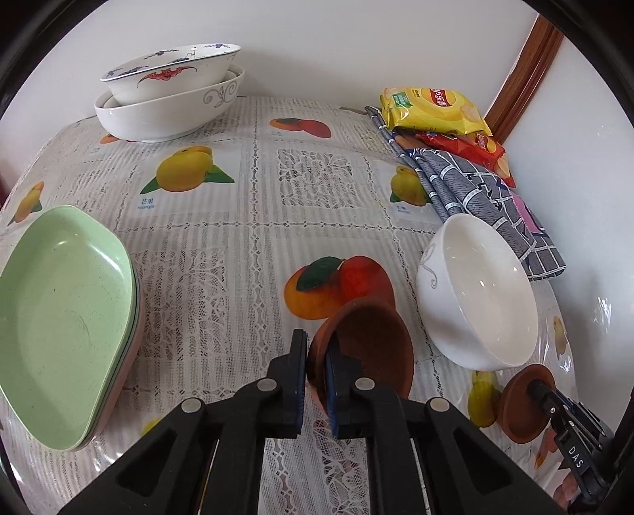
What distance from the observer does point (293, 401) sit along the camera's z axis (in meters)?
0.07

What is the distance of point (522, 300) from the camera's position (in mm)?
153

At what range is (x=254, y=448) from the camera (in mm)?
50

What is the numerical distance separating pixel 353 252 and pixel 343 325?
85mm

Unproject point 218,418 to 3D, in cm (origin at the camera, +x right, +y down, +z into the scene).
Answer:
(-3.0, 4.5, 6.3)

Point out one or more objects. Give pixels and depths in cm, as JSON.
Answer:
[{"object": "white bowl", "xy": [480, 293], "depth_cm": 18.1}, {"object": "fruit-print tablecloth", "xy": [246, 222], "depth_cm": 18.2}, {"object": "brown clay saucer", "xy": [371, 345], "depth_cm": 12.7}]

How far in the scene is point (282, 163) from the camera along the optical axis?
22.2 centimetres

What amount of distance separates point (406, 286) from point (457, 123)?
29.9cm

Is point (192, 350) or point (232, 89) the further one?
point (232, 89)

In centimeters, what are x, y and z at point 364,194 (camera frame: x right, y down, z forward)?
(5.2, -8.3, 23.5)

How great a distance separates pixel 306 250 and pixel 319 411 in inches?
4.45

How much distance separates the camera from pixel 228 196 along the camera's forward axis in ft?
0.63

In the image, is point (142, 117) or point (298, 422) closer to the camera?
point (298, 422)

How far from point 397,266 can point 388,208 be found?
0.227 ft

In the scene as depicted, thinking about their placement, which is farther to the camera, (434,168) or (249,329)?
(434,168)

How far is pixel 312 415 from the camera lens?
0.13m

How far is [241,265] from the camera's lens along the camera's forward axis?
0.16 metres

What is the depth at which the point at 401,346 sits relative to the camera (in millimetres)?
123
